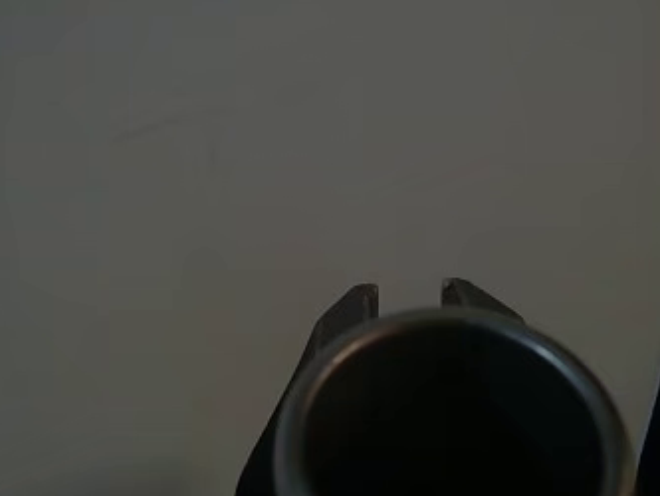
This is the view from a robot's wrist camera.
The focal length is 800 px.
Input: What is the depth value of the spot at pixel [361, 46]?
Options: 957 mm | 291 mm | 528 mm
Output: 291 mm
Input: how far the spot at pixel [30, 383] from the spot at pixel [361, 46]
Options: 128 mm | 200 mm
Output: 200 mm
Input: What's the z-distance of the spot at pixel [80, 395] from the camera?
Options: 748 mm | 1567 mm | 357 mm
Output: 357 mm
Input: Compute the depth of the spot at pixel [96, 62] in camera coordinates.
Options: 267 mm | 448 mm
Output: 267 mm
Input: Estimate the distance between the camera and the spot at pixel [240, 262].
Options: 802 mm | 338 mm | 1235 mm | 520 mm
Output: 338 mm
